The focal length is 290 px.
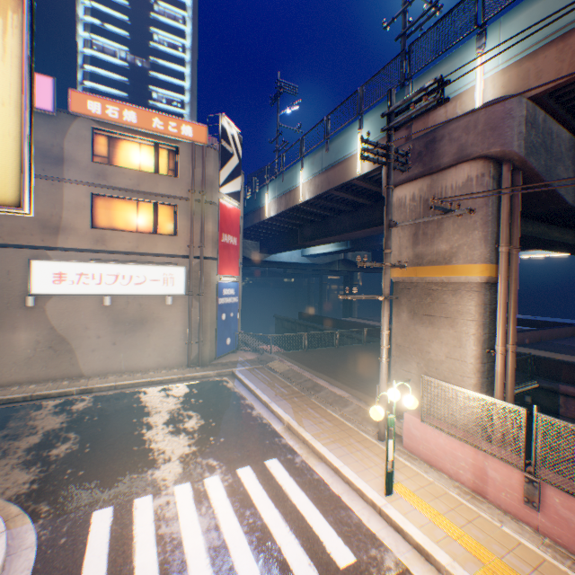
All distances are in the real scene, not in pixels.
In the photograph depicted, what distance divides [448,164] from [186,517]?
35.3 feet

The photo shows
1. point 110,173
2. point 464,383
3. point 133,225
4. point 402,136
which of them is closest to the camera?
point 464,383

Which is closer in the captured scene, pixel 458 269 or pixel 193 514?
pixel 193 514

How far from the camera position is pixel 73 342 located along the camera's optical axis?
12883 millimetres

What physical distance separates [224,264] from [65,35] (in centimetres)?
4106

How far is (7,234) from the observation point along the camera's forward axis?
11773 mm

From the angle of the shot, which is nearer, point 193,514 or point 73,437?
point 193,514

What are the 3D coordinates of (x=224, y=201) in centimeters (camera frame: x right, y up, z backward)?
(-367, 497, -1666)

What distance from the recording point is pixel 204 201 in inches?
593

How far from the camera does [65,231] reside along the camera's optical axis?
12648 mm

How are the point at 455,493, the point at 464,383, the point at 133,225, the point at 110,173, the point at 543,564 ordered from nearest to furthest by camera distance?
the point at 543,564 → the point at 455,493 → the point at 464,383 → the point at 110,173 → the point at 133,225

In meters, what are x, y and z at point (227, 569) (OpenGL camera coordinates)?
(-0.97, -4.58, -4.68)

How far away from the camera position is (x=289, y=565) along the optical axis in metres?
4.77

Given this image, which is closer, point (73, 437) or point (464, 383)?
point (464, 383)

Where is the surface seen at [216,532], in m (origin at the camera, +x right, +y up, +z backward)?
(-1.32, -4.57, -5.36)

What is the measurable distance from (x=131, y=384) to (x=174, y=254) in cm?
639

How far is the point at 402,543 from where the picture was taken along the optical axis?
17.1 feet

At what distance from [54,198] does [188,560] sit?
1417cm

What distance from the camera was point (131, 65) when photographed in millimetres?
37906

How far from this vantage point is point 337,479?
6879mm

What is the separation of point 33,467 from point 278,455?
237 inches

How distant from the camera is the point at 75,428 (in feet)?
29.5

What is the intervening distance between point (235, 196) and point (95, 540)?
53.9 feet
